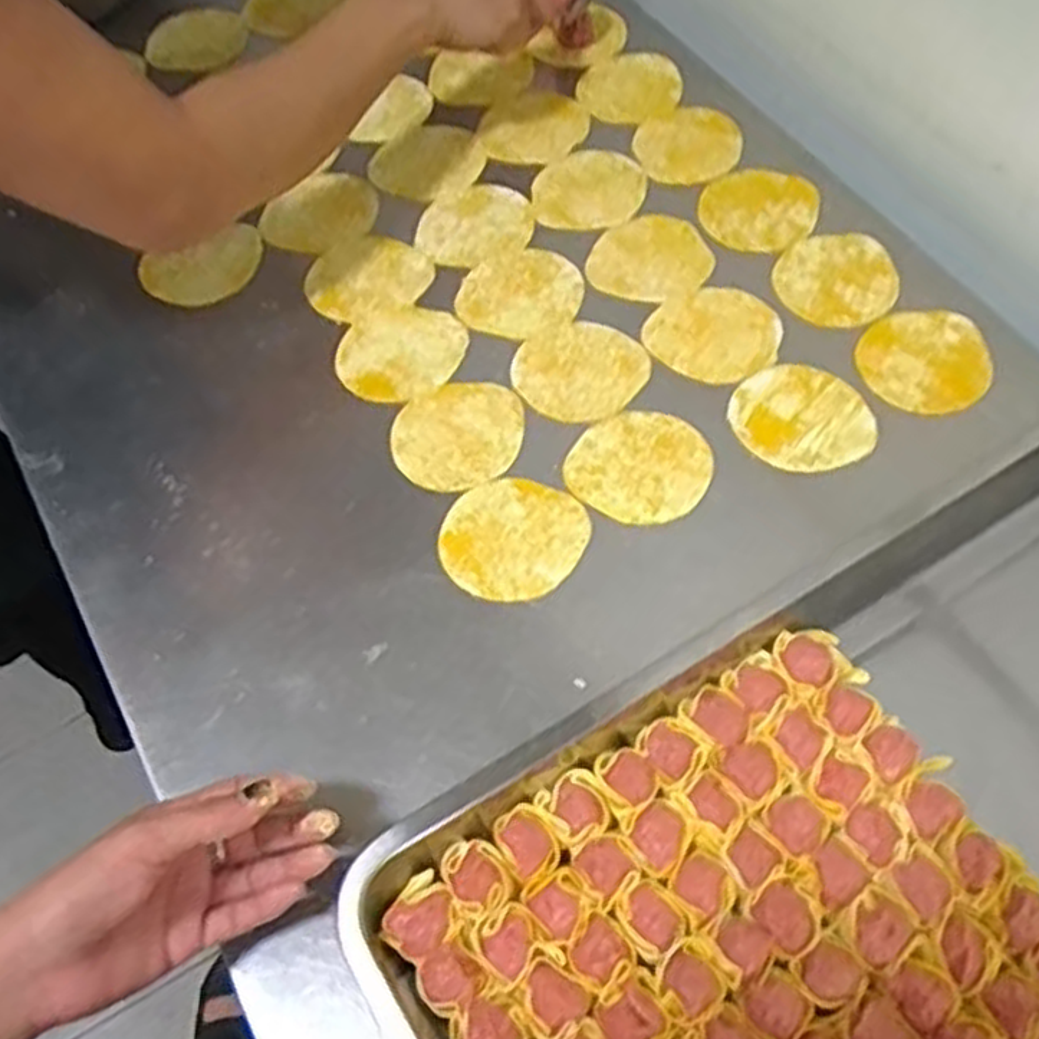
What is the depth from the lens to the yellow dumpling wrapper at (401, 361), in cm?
66.7
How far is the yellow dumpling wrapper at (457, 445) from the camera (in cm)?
63.0
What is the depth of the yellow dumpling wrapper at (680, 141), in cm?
75.7
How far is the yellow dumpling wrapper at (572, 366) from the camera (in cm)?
65.1
